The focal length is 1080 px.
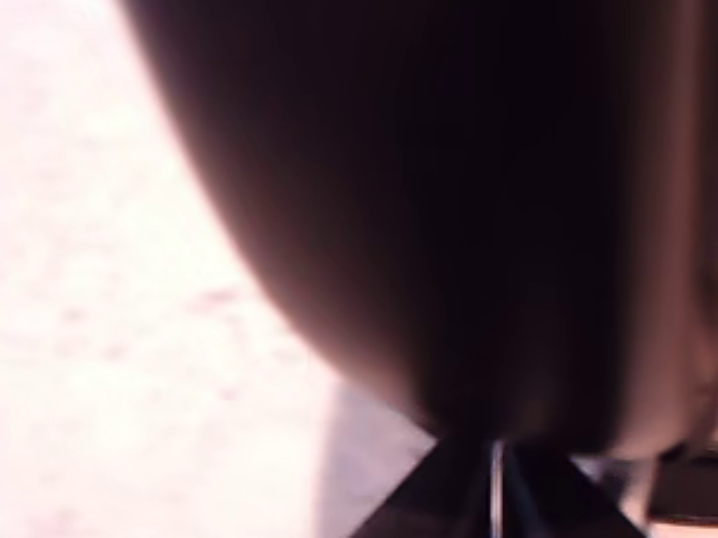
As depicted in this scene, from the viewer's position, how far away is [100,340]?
230 mm

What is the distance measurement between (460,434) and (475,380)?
0.016m

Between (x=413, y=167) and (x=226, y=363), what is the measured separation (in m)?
0.150

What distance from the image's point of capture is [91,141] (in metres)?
0.295

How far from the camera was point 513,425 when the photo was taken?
10.6 centimetres

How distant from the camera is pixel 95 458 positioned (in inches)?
8.04

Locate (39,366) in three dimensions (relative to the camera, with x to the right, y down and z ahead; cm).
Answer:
(-6.3, 1.9, 22.6)

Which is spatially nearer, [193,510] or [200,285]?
[193,510]

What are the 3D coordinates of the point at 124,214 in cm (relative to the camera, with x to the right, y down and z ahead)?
(-5.6, -1.3, 26.6)

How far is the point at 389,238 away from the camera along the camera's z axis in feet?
0.267

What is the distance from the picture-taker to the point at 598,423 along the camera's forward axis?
0.108 m

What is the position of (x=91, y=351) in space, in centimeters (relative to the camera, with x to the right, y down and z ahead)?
(-5.4, 1.7, 22.8)

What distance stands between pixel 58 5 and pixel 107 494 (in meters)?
0.219

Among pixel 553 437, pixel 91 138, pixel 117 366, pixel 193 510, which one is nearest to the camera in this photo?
pixel 553 437

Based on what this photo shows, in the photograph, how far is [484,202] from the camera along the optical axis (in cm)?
7.9

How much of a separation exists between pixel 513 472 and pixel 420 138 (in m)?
0.051

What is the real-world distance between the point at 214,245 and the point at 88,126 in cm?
7.1

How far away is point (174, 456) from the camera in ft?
0.664

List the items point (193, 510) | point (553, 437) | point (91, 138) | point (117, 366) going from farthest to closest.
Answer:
point (91, 138), point (117, 366), point (193, 510), point (553, 437)

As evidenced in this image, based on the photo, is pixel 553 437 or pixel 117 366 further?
pixel 117 366

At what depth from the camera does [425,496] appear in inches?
4.19

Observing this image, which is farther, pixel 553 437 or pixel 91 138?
pixel 91 138

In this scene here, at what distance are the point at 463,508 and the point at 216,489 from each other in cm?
9.9
